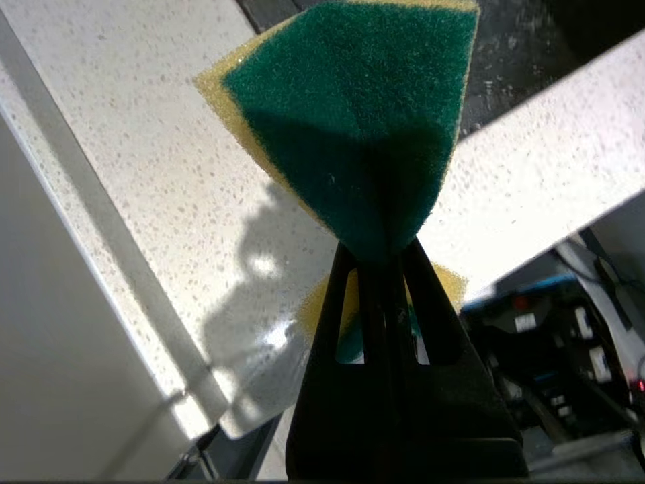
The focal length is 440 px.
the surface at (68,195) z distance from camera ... 28.7 cm
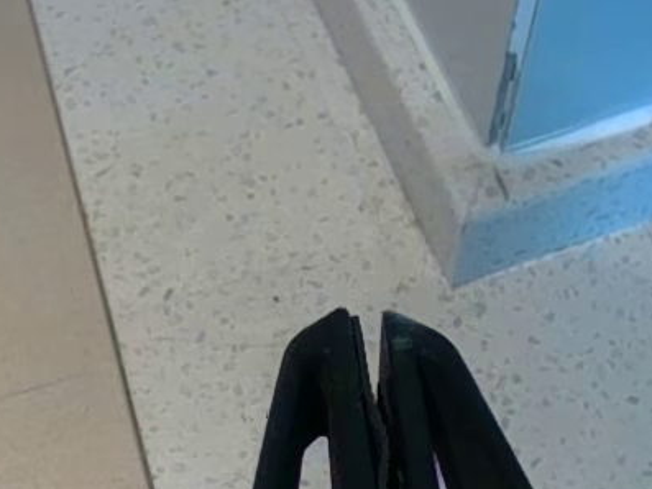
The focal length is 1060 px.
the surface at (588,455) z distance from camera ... 30.9 cm
